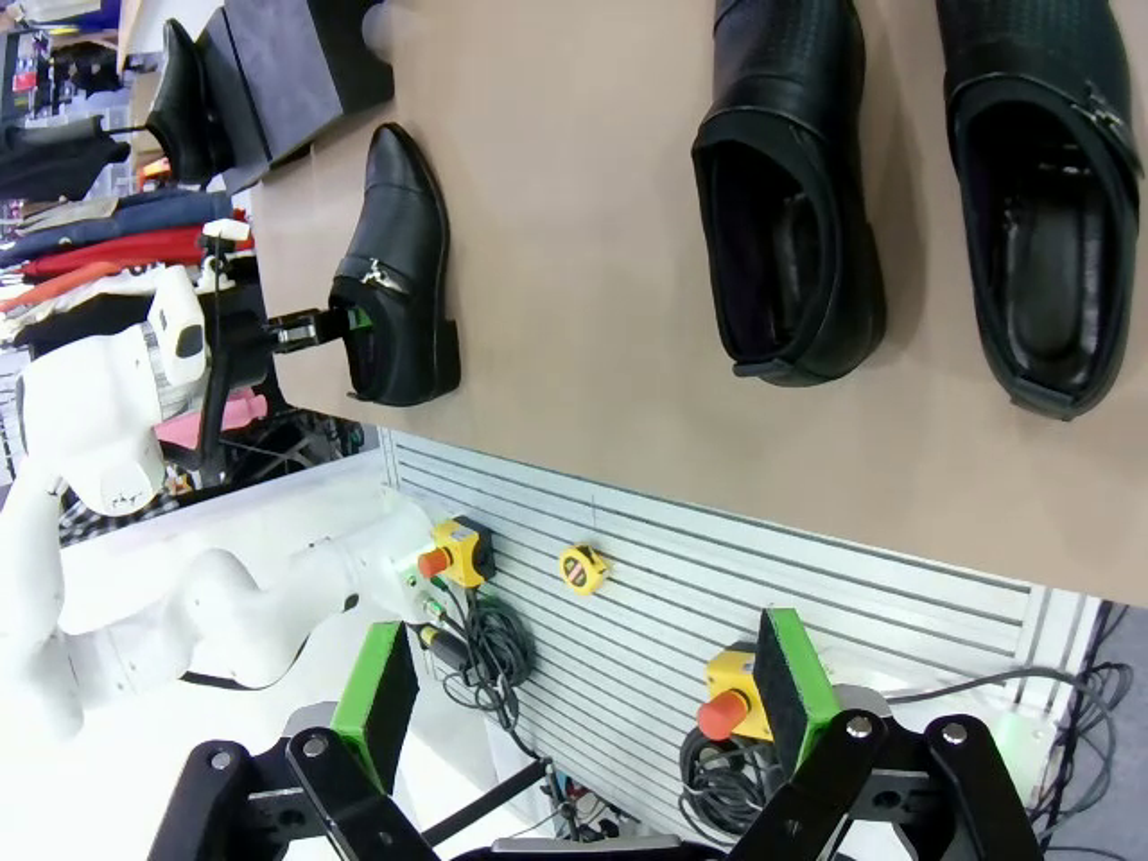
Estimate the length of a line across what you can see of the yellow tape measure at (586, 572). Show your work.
Physical size ~ 6.1 cm
Opposite edges: (565, 550), (600, 586)
Size in pixels = sqrt((600 - 565)**2 + (586 - 550)**2) = 50 px
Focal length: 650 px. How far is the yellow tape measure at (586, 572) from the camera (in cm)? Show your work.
Distance from the camera = focal length * physical size / size in pixels = 650 * 6.1 / 50 = 79.3 cm
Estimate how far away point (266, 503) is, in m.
1.986
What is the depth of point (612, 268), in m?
0.449
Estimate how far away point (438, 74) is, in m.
0.524
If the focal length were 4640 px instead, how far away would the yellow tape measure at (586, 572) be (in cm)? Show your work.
Distance from the camera = focal length * physical size / size in pixels = 4640 * 6.1 / 50 = 566.1 cm
